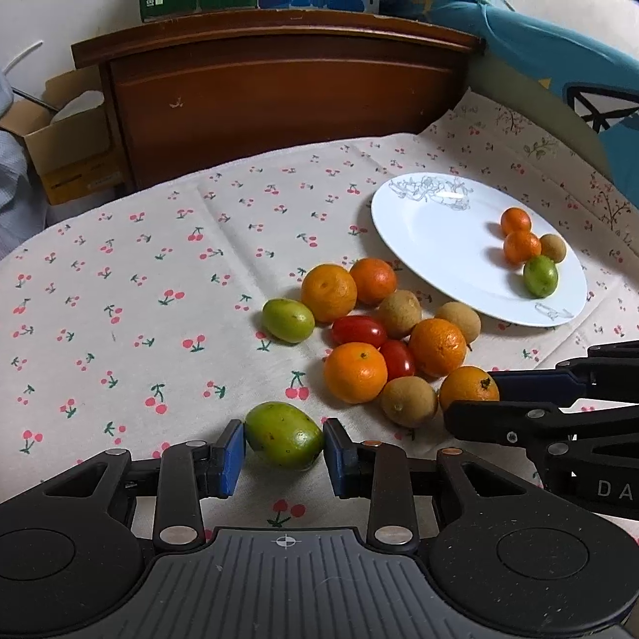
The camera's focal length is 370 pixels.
Question: If the photo were rotated 360 degrees, which side would the white plate at pixel column 437, row 220 end up on, right or left?
Answer: right

Question: Facing the same way as the lens, would the white plate at pixel column 437, row 220 be off to your right or left?
Answer: right

Question: Say the cardboard box at pixel column 74, row 156 is blown leftward. Does it drift toward the middle or the edge of the image?
Answer: the edge

